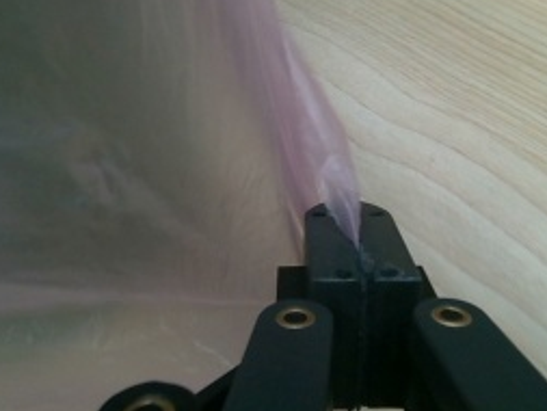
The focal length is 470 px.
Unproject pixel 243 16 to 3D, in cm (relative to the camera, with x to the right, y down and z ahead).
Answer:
(-1.2, -7.6, 19.0)

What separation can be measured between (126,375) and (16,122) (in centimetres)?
11.2

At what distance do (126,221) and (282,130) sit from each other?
6.3 cm

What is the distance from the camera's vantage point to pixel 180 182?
0.17 m

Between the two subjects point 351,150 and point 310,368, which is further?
point 351,150

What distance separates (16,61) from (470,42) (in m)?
0.18

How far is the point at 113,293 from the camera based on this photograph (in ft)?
0.51

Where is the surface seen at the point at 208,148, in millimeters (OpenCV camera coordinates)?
(-23, -20, 169)

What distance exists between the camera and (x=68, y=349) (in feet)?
0.47

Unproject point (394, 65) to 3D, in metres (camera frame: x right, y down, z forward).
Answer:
(0.046, -0.053, 0.174)

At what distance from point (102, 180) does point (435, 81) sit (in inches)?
4.96

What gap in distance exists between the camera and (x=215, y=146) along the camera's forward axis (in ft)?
0.56

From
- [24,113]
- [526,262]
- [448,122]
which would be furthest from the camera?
[24,113]

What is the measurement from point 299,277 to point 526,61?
0.13 meters

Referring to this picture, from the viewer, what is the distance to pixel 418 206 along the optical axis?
149 millimetres

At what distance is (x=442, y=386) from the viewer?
0.06 meters

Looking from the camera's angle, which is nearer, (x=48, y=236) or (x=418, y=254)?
(x=418, y=254)

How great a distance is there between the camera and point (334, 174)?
155mm

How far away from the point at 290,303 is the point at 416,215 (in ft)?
0.28

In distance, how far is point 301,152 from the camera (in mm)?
163

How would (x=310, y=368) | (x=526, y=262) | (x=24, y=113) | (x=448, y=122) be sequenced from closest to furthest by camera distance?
(x=310, y=368) → (x=526, y=262) → (x=448, y=122) → (x=24, y=113)

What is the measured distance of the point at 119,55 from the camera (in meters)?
0.19

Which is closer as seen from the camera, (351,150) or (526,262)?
(526,262)
